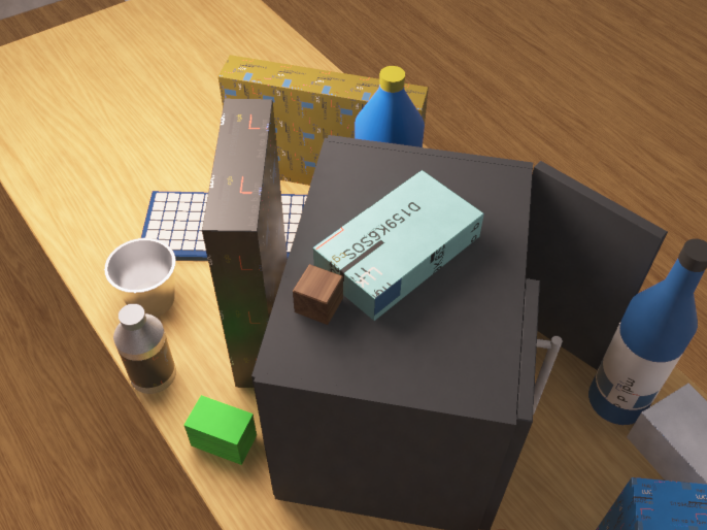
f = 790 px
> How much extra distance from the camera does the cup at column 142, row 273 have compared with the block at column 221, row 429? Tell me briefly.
0.19 m.
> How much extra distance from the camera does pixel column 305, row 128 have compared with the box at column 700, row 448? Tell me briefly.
0.26 m.
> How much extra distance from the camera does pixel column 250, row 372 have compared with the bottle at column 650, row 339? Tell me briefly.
0.14 m.
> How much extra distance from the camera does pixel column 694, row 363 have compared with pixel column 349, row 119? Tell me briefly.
1.03 m.
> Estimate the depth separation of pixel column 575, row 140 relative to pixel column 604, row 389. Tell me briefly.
The gap is 1.76 m.
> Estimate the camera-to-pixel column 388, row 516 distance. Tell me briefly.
It's 0.91 m away.
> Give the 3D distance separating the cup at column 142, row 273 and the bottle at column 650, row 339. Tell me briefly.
Somewhere around 0.68 m.
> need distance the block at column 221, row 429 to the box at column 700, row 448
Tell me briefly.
Looks like 0.56 m.
